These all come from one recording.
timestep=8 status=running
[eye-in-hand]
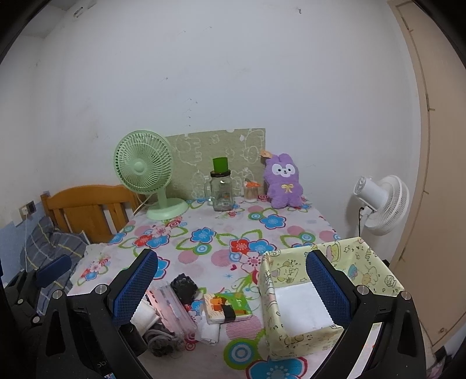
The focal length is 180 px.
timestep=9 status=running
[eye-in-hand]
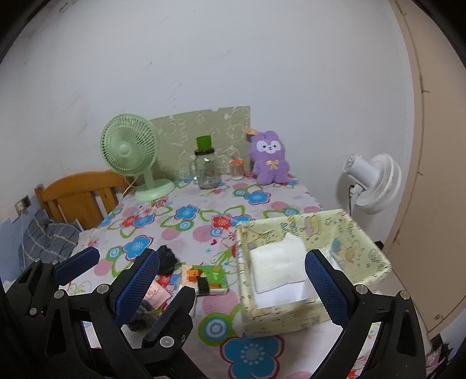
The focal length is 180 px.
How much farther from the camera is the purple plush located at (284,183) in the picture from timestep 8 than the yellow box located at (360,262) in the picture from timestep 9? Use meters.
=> 0.419 m
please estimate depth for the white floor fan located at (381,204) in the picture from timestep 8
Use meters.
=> 0.581 m
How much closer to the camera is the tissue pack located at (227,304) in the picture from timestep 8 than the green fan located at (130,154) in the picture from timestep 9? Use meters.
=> 0.239 m
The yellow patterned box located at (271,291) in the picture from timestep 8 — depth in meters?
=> 0.202 m
